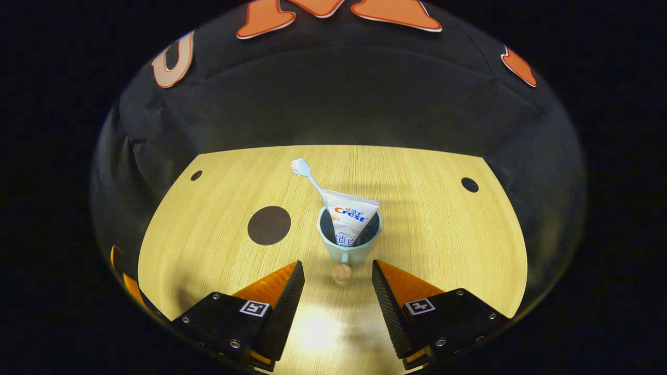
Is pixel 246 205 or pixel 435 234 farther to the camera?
pixel 246 205

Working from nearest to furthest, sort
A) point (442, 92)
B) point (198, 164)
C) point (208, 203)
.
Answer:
point (442, 92)
point (208, 203)
point (198, 164)

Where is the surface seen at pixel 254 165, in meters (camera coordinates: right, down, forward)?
(-0.224, -0.082, 0.425)

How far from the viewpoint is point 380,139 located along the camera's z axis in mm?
409

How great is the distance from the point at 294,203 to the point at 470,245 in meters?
0.356

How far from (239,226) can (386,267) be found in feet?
0.955

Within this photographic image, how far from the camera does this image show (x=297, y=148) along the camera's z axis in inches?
18.11

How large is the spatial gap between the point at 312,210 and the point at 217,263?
0.233 metres

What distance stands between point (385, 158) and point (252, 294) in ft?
1.349

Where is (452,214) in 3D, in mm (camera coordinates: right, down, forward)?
(236, 51, 271)

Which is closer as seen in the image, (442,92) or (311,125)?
(442,92)

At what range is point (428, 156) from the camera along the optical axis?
402mm

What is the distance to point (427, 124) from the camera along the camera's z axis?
13.30 inches

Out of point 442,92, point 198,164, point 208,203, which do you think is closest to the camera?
point 442,92

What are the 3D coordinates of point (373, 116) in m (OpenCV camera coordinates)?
(0.093, -0.199, 0.347)

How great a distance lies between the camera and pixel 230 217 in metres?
0.310

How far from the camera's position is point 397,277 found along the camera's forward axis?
0.106 meters

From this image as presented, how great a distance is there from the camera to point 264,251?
0.255 metres

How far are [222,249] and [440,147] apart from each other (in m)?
0.610

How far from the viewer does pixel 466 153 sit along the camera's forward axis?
15.44 inches

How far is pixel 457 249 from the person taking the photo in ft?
0.717

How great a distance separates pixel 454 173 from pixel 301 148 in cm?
42.7

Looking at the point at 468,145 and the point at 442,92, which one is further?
the point at 468,145
